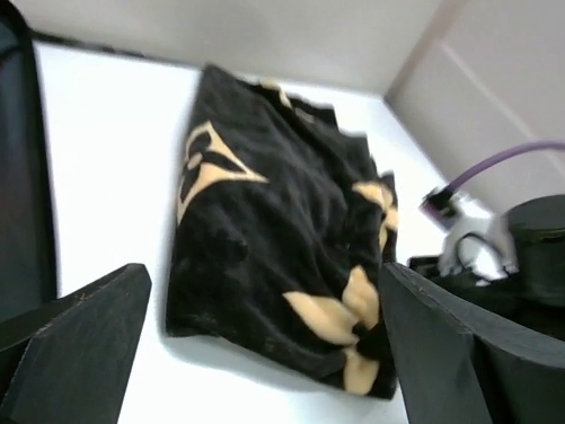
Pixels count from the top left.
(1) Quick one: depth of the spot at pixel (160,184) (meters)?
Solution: 0.484 meters
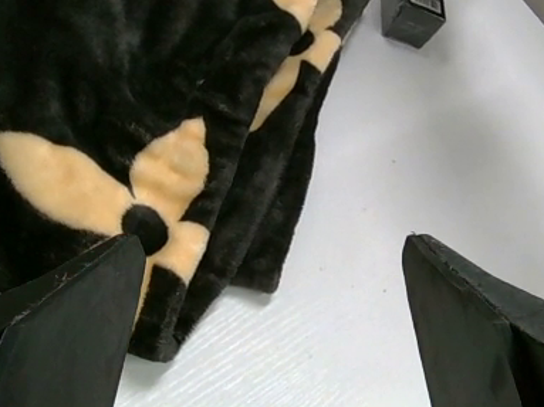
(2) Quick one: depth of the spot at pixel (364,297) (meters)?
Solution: 0.373 meters
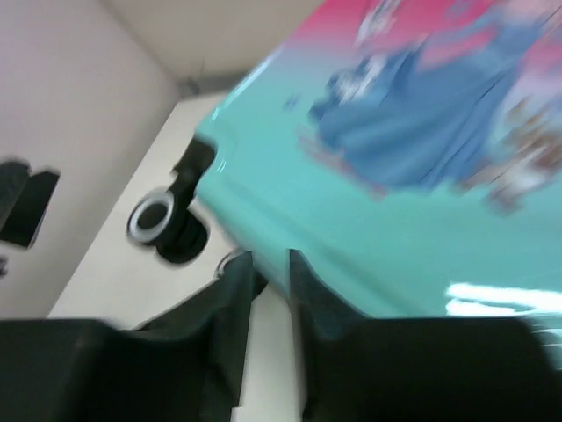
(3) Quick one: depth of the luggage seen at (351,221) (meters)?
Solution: 0.213 meters
